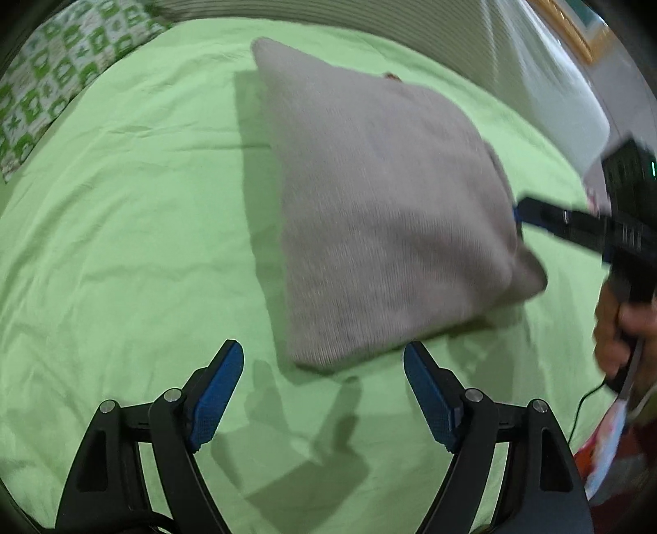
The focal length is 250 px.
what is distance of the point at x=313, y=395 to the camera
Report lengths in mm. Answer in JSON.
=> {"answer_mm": 146}
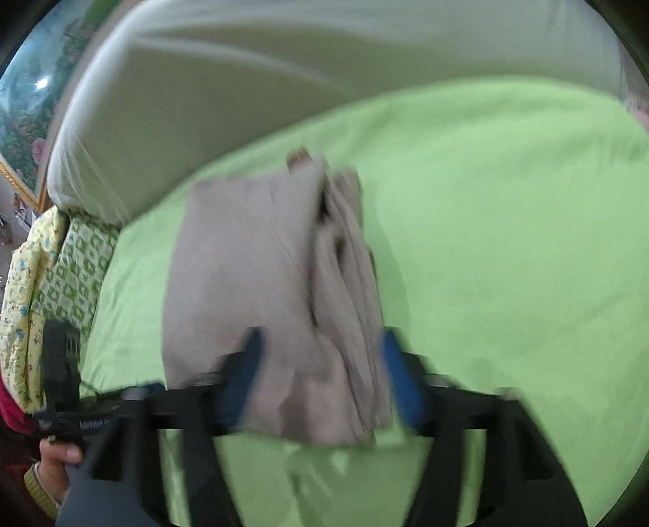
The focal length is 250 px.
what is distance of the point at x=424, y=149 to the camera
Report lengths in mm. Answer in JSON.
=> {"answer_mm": 239}
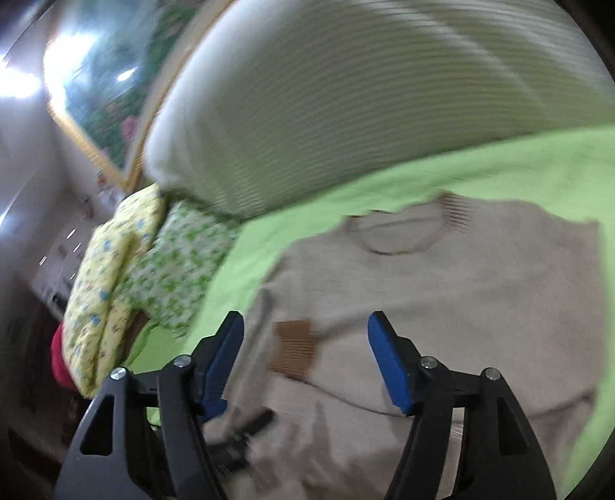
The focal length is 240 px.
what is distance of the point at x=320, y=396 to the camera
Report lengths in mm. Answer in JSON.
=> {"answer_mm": 247}
